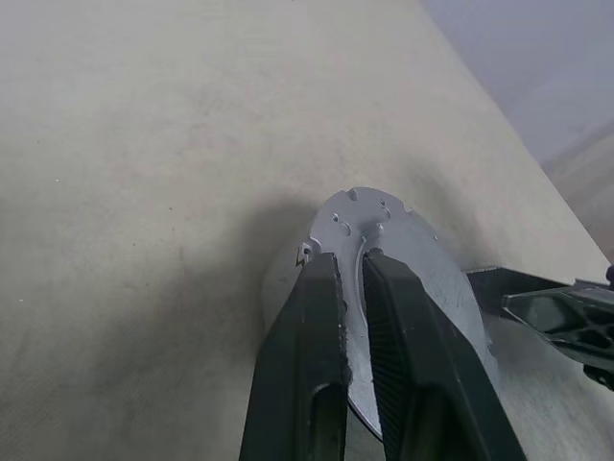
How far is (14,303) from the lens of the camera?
85 mm

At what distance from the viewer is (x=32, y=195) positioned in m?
0.097

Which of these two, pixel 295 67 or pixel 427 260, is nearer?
pixel 427 260

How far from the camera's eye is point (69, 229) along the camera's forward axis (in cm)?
9.9

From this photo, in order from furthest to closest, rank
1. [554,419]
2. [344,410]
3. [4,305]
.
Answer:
1. [554,419]
2. [4,305]
3. [344,410]

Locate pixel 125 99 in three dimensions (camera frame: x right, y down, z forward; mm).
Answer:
(-62, -46, 128)

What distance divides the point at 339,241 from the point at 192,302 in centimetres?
4.8

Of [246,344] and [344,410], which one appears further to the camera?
[246,344]

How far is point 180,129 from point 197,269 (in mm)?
55

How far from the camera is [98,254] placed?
10.0 centimetres

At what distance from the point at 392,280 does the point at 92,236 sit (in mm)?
80

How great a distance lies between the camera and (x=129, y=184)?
11.4 cm

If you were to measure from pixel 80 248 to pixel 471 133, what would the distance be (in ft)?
1.095

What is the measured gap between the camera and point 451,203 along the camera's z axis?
0.812 ft

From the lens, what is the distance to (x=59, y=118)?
0.110 m

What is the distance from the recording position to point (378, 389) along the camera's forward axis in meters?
0.078

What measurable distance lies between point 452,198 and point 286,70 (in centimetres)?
13.6

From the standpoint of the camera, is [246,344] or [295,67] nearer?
[246,344]

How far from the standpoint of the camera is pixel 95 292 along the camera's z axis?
0.096m

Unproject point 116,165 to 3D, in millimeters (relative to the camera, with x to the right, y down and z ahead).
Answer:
(-58, -21, 115)

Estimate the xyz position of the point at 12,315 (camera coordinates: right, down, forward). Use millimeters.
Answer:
(-66, 18, 83)

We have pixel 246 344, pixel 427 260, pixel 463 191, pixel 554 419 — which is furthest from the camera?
pixel 463 191

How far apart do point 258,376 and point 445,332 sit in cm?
3.3
